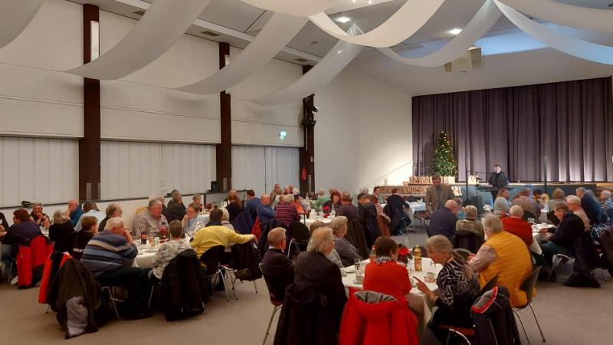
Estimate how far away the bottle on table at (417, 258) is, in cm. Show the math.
Edge pixels: (417, 245), (417, 271)
True size ≈ 23.4 cm
Size in pixels = 271 − 245 = 26 px
Focal length ≈ 510 px
Distance = focal length × true size / size in pixels = 510 × 23.4 / 26 = 459.0 cm
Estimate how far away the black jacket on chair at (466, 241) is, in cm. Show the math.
Edge pixels: (453, 236), (482, 243)
True size ≈ 34.5 cm
Size in pixels = √((482 − 453)² + (243 − 236)²) = 30 px
Distance = focal length × true size / size in pixels = 510 × 34.5 / 30 = 586.5 cm
